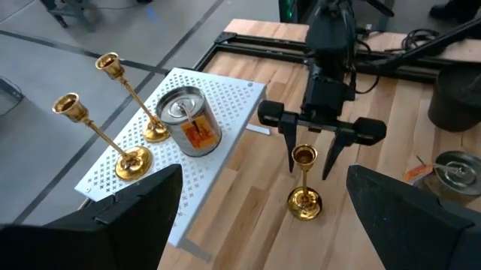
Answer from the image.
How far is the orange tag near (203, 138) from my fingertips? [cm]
24.9 cm in a straight line.
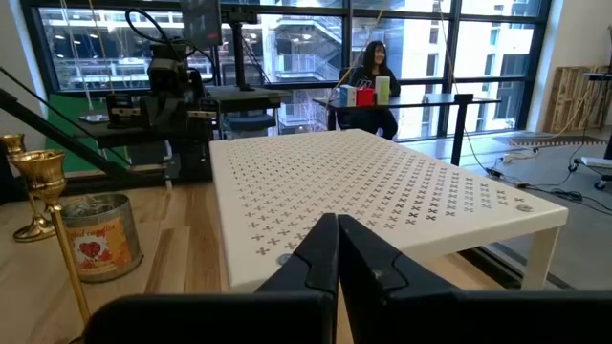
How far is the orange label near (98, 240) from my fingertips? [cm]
37.4 cm in a straight line.
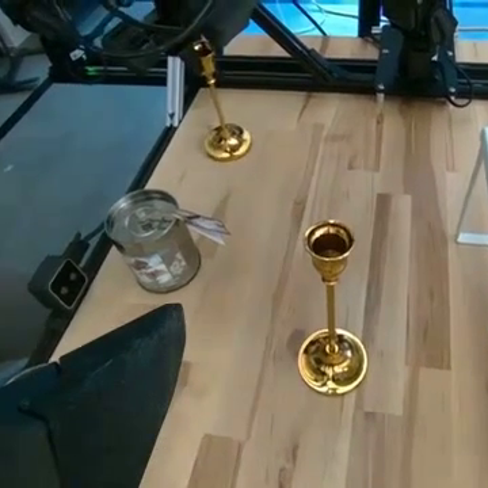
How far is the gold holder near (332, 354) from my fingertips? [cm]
32.8 cm in a straight line.
